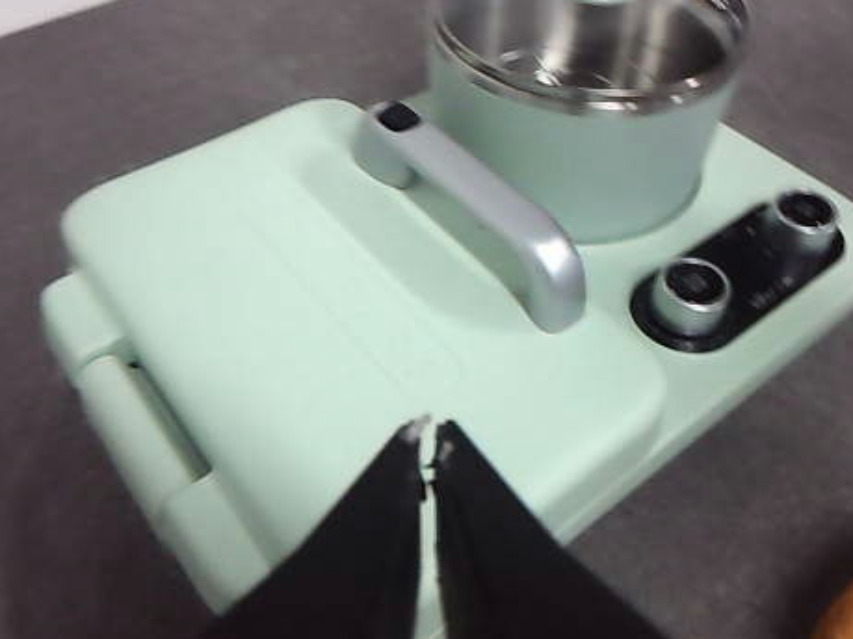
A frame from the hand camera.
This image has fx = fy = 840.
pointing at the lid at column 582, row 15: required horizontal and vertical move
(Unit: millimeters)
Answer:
right: 74 millimeters, up: 33 millimeters
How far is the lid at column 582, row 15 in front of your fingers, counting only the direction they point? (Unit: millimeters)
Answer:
321 millimeters
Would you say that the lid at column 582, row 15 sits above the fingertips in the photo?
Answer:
yes
